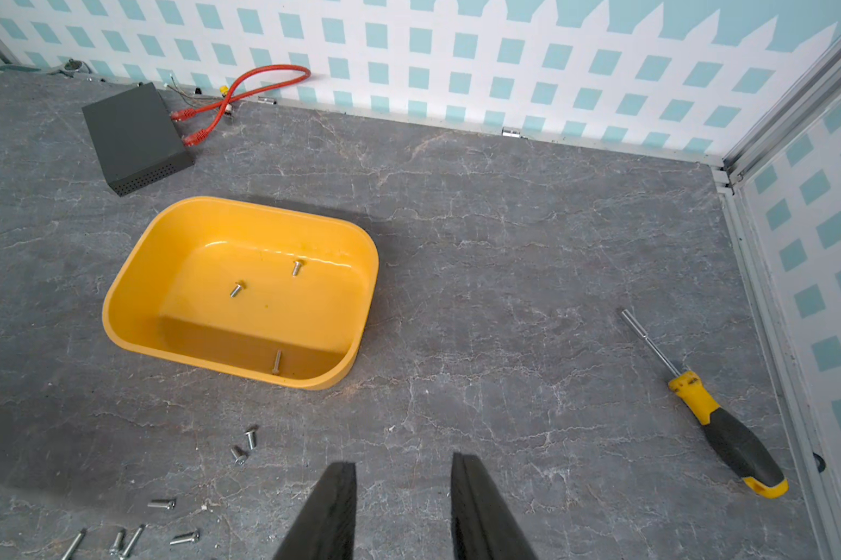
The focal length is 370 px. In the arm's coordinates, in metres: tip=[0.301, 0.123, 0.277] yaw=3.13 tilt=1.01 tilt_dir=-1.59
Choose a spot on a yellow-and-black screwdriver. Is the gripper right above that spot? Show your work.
Yellow-and-black screwdriver: at (732, 439)
Going straight down, the gripper lands at: (402, 509)
Offset right in the picture ≈ 0.298 m
Offset up in the picture ≈ 0.054 m
Picture right, in the arm's axes = (cos(yaw), sin(yaw)) = (cos(3.13), sin(3.13)) = (-1.000, 0.012)
Picture up, in the arm's axes = (-sin(yaw), cos(yaw)) = (-0.012, -1.000)
Move = offset right × picture right + offset up × picture up = 0.298 × (-1.000, 0.012) + 0.054 × (-0.012, -1.000) = (-0.299, -0.050) m
New position = tip + move = (0.301, 0.123) + (-0.299, -0.050) = (0.002, 0.073) m
Length of the move = √((-0.299)² + (-0.050)²) = 0.303 m
Lined up (within 0.02 m)? 0.303 ≥ 0.02, so no
